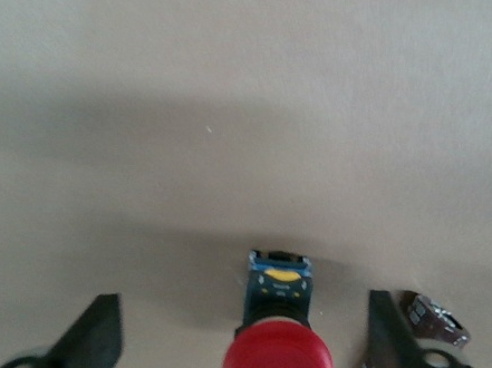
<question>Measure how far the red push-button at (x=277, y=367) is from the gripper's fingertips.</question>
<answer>~2.7 centimeters</answer>
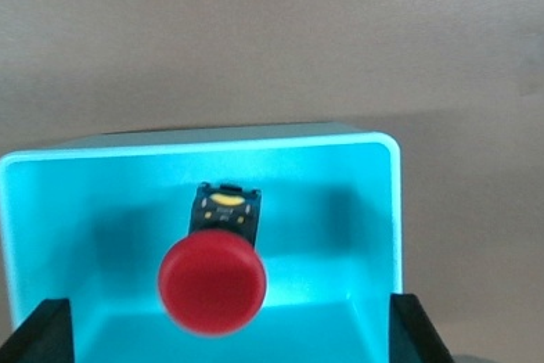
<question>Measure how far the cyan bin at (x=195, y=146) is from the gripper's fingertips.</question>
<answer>~5.5 centimeters</answer>
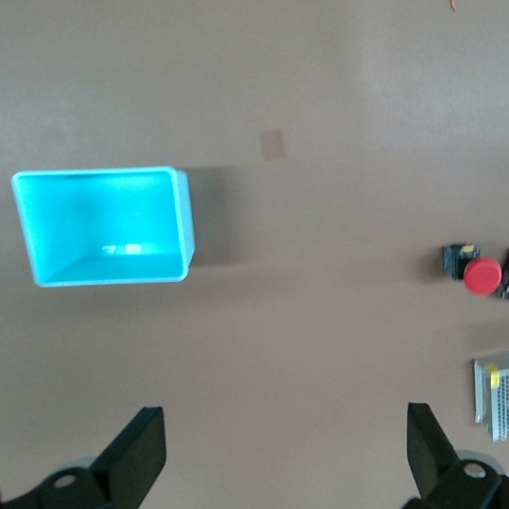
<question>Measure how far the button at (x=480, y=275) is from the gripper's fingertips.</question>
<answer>~30.9 centimeters</answer>
